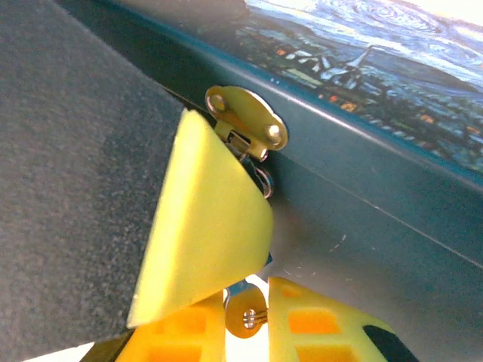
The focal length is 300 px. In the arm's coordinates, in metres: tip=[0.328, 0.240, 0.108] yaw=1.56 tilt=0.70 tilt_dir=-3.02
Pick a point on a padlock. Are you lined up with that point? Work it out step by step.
Padlock: at (246, 312)
Where the gripper would land if lowered straight down: (247, 293)
Gap right in the image ≈ 0.000 m
Gap up in the image ≈ -0.005 m
Image right, in the arm's axes = (cos(yaw), sin(yaw)) = (cos(1.56), sin(1.56)) = (0.011, 1.000)
Image up, in the arm's axes = (-sin(yaw), cos(yaw)) = (-1.000, 0.011)
Move = gap right × image right + gap up × image up = 0.000 × (0.011, 1.000) + (-0.005) × (-1.000, 0.011) = (0.005, 0.000) m
Goal = tip + move = (0.328, 0.240) + (0.005, 0.000) = (0.333, 0.240) m
Distance to move = √(0.005² + 0.000²) = 0.005 m
Lined up (within 0.02 m)? 0.005 < 0.02, so yes
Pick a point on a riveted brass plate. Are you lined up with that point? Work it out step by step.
Riveted brass plate: at (247, 119)
Where the gripper would land if lowered straight down: (247, 293)
Gap right in the image ≈ 0.005 m
Gap up in the image ≈ 0.043 m
Image right, in the arm's axes = (cos(yaw), sin(yaw)) = (cos(1.56), sin(1.56)) = (0.011, 1.000)
Image up, in the arm's axes = (-sin(yaw), cos(yaw)) = (-1.000, 0.011)
Move = gap right × image right + gap up × image up = 0.005 × (0.011, 1.000) + 0.043 × (-1.000, 0.011) = (-0.043, 0.005) m
Goal = tip + move = (0.328, 0.240) + (-0.043, 0.005) = (0.285, 0.245) m
Distance to move = √((-0.043)² + 0.005²) = 0.043 m
Lined up (within 0.02 m)? 0.043 ≥ 0.02, so no
